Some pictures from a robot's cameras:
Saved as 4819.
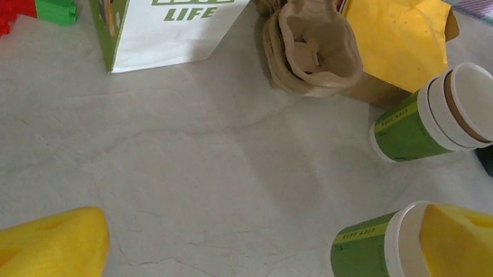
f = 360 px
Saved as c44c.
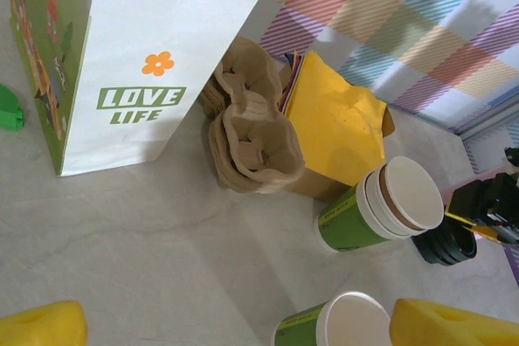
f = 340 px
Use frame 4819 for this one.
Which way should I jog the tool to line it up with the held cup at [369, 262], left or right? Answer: right
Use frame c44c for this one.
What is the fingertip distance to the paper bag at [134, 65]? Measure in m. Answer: 0.212
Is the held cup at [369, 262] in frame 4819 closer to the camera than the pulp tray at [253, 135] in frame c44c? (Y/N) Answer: Y
